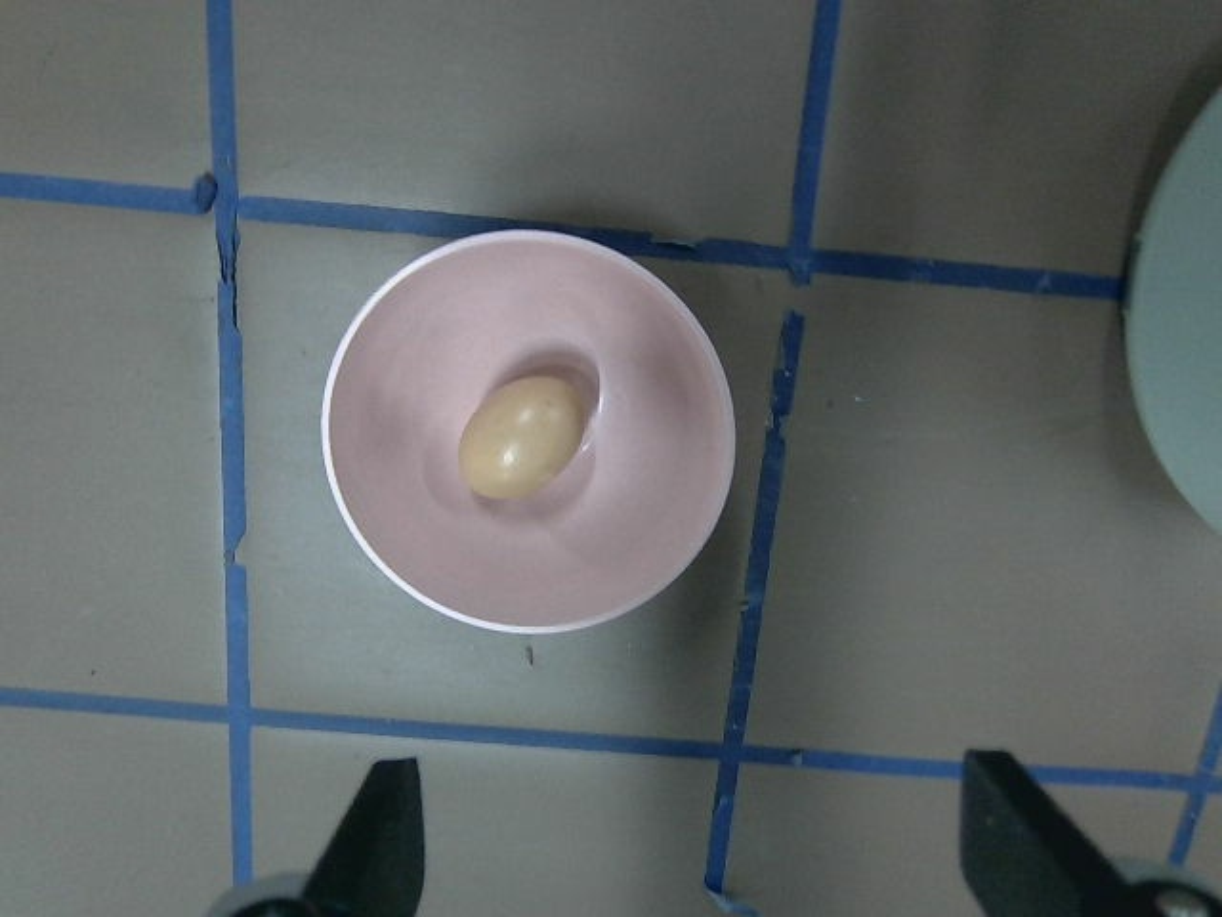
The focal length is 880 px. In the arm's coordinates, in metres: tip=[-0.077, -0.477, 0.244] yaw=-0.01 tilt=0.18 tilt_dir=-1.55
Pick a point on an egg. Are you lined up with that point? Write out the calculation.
Egg: pixel (524, 434)
Going straight down, the gripper lands at: (642, 452)
Gap right in the image ≈ -0.047 m
Gap up in the image ≈ 0.014 m
Image right, in the arm's axes = (cos(yaw), sin(yaw)) = (cos(-0.01), sin(-0.01)) = (1.000, -0.010)
Image up, in the arm's axes = (-sin(yaw), cos(yaw)) = (0.010, 1.000)
Move = gap right × image right + gap up × image up = -0.047 × (1.000, -0.010) + 0.014 × (0.010, 1.000) = (-0.047, 0.014) m
Goal = tip + move = (-0.077, -0.477) + (-0.047, 0.014) = (-0.124, -0.463) m
Distance to move = √((-0.047)² + 0.014²) = 0.049 m
Lined up (within 0.02 m)? 0.049 ≥ 0.02, so no
